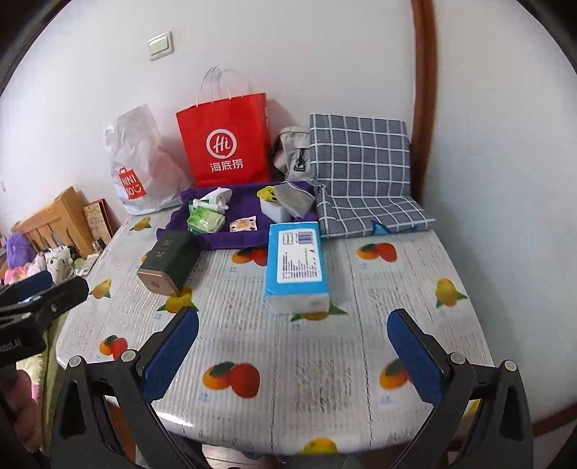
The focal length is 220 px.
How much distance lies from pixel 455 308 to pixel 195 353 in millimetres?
441

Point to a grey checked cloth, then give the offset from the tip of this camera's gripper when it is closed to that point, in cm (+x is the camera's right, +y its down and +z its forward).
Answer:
[364,173], offset (17.8, -21.7, 38.6)

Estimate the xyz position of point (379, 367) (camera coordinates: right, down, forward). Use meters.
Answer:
(0.121, 0.170, 0.259)

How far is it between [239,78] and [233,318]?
0.63m

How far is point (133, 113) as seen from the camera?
37.1 cm

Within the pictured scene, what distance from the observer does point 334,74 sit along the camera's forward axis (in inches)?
19.79

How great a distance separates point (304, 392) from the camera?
9.69 inches

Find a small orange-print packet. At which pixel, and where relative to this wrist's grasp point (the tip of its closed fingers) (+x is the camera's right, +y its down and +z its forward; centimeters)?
(243, 224), offset (-11.4, -8.4, 37.2)

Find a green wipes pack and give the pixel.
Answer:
[205,221]

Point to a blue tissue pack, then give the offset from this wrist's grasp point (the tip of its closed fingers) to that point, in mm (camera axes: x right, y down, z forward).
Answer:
(296, 265), offset (4, -7, 205)

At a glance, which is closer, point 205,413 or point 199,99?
point 205,413

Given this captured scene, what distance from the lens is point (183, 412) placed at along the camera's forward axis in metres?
0.21

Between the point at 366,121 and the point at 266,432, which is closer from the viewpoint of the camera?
the point at 266,432

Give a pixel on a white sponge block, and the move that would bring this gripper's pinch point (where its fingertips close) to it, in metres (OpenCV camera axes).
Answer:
(276, 211), offset (-0.037, -0.110, 0.340)

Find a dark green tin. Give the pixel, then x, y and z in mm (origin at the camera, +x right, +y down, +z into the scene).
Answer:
(170, 259), at (-219, 26, 352)

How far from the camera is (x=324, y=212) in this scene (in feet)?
1.53

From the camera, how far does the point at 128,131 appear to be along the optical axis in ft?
1.29

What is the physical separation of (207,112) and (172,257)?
1.241 ft

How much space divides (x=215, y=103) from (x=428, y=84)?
2.073ft

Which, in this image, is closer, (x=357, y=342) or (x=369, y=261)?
(x=357, y=342)

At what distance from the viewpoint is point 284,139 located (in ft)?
1.79

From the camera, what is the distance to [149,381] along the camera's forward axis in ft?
0.18

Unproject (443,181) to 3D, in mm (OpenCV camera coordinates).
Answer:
(462, -197, 548)
